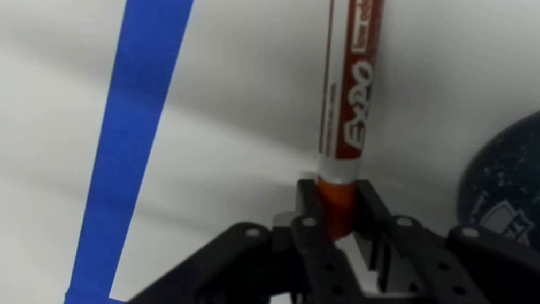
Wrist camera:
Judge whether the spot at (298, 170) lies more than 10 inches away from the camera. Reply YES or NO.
NO
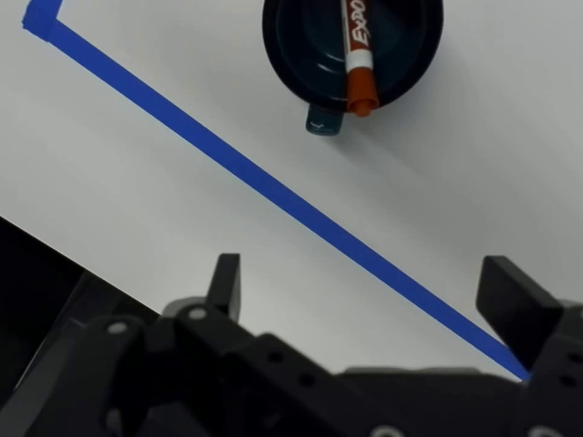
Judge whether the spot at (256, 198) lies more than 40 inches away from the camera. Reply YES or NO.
NO
